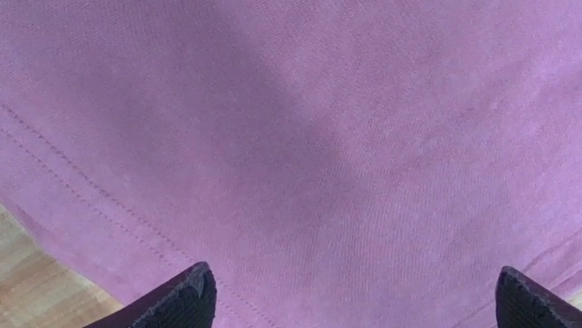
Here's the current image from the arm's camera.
whether pixel (505, 123) is farther from the viewer than pixel (180, 322)
[A] Yes [B] No
Answer: [A]
depth from camera for pixel (24, 136)
[A] 19.3 centimetres [B] 39.3 centimetres [C] 4.7 centimetres [D] 9.5 centimetres
Answer: [A]
Please give distance of pixel (218, 125) from the rose shirt located at (381, 76).
[A] 5.5 centimetres [B] 2.7 centimetres
Answer: [A]
Can you tell if the rose shirt located at (381, 76) is more than 10 centimetres away from the camera?
[A] Yes [B] No
Answer: [A]
Pixel (218, 125) — depth?
[A] 42.4 centimetres [B] 91.9 centimetres [C] 9.0 centimetres [D] 19.5 centimetres
Answer: [D]
Camera distance of pixel (172, 282)?
[A] 2.2 centimetres [B] 13.0 centimetres [C] 7.2 centimetres [D] 4.0 centimetres
Answer: [B]
Give an estimate of the distance between pixel (230, 113) and pixel (554, 228).
[A] 6.4 centimetres [B] 13.0 centimetres
Answer: [B]
What's the depth of pixel (230, 113) in this frame?
[A] 19.4 centimetres [B] 38.9 centimetres [C] 55.0 centimetres [D] 27.5 centimetres
Answer: [A]
